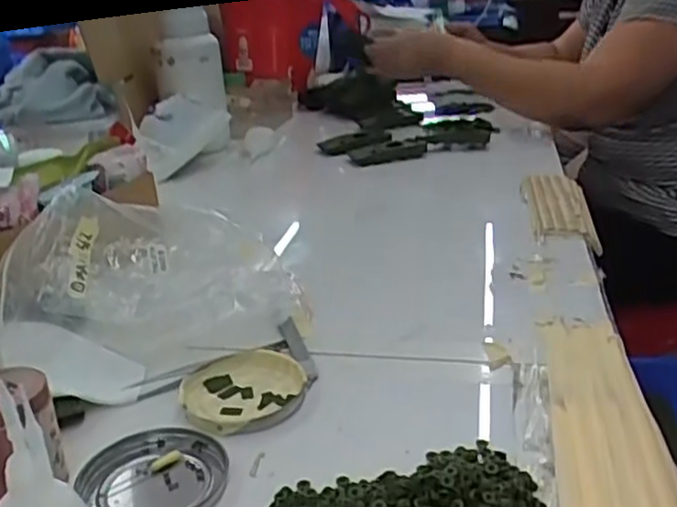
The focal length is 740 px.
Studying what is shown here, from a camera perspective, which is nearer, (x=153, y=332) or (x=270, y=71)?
(x=153, y=332)

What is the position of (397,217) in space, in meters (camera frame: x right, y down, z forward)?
(0.087, -0.054, 1.089)

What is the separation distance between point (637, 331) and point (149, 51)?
0.886m

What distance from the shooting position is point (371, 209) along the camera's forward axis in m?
1.076

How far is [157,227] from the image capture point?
58.7cm

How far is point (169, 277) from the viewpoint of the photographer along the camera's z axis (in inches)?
21.99

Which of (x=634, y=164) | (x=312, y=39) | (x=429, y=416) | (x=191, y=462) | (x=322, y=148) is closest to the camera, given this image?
(x=191, y=462)

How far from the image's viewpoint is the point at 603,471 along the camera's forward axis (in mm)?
386

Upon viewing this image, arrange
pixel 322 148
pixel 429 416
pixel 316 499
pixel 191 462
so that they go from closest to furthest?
pixel 316 499 → pixel 191 462 → pixel 429 416 → pixel 322 148

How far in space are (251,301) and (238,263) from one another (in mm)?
36

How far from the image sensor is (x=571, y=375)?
47.7 cm

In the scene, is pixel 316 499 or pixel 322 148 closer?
pixel 316 499

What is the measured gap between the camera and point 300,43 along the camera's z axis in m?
1.295

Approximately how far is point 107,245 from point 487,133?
70.2 cm

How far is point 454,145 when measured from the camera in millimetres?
1057

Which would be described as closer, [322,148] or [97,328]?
[97,328]

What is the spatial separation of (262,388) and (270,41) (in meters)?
0.917

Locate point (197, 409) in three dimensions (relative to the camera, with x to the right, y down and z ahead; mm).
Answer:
(-88, 97, 461)

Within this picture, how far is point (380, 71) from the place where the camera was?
1.156 m

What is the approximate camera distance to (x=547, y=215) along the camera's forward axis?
840 millimetres

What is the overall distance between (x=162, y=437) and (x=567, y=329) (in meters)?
0.291

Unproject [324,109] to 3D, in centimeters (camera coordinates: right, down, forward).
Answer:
(-2.5, -26.7, 136.2)

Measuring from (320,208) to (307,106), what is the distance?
377mm
